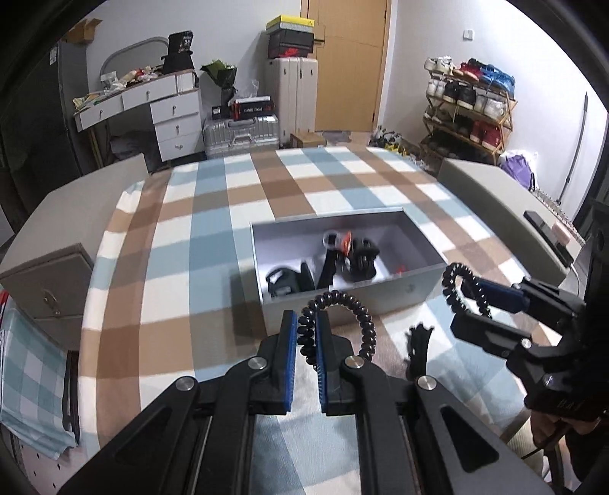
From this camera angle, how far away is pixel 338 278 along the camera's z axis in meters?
0.26

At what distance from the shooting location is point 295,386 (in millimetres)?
180

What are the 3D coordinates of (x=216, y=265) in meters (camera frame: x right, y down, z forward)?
(-0.108, 0.007, 0.271)

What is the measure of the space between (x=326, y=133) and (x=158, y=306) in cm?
227.6

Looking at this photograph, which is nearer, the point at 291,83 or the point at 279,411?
the point at 279,411

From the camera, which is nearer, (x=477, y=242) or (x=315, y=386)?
(x=315, y=386)

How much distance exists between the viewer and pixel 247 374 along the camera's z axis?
7.2 cm

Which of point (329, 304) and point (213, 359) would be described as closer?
point (329, 304)

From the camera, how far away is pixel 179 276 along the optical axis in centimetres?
25.6

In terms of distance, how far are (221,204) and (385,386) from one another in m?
0.36

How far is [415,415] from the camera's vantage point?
0.06 meters

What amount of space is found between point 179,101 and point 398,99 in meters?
1.97

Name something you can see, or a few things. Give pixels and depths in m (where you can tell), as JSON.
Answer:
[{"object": "black spiral hair tie", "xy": [339, 324]}, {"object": "plaid cloth", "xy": [213, 244], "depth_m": 0.297}, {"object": "black toothed hair clip", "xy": [417, 347], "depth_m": 0.201}, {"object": "grey open box", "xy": [400, 293], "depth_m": 0.210}]

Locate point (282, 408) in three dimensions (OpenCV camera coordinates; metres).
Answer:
(-0.007, 0.049, 0.066)

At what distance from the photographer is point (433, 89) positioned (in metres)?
1.11

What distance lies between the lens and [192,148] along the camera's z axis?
139.0 centimetres

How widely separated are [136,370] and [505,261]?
54.9cm

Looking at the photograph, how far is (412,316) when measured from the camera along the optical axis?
0.23 meters
